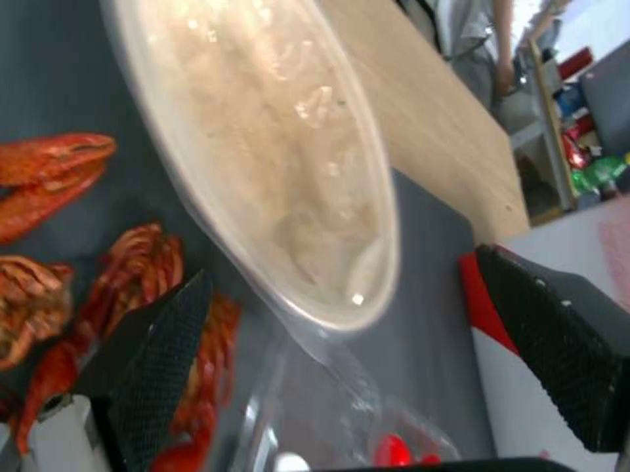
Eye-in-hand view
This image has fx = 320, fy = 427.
> How do the surface at (126,362) and the surface at (599,149) compare, which is closer to the camera?
It looks like the surface at (126,362) is nearer.
> How do the surface at (266,332) and the surface at (14,195) compare, which is closer to the camera?
It looks like the surface at (14,195) is nearer.
> How do the surface at (33,196) and the surface at (587,320) compare, which is closer to the camera?
It looks like the surface at (587,320) is nearer.
> How long would a straight line from the surface at (599,149) to the surface at (33,196) be in inches?
Straight line: 61.1 inches.
> Depth of the surface at (25,132) from the viewer in inches?
It's 6.1 inches away.
> Give the 3D distance separating the surface at (25,132) and the surface at (126,362). Give it in inches.
They're about 5.6 inches apart.
> Estimate the true distance between the surface at (14,195) and the surface at (266,332). Give it in inches.
Somewhere around 5.3 inches.
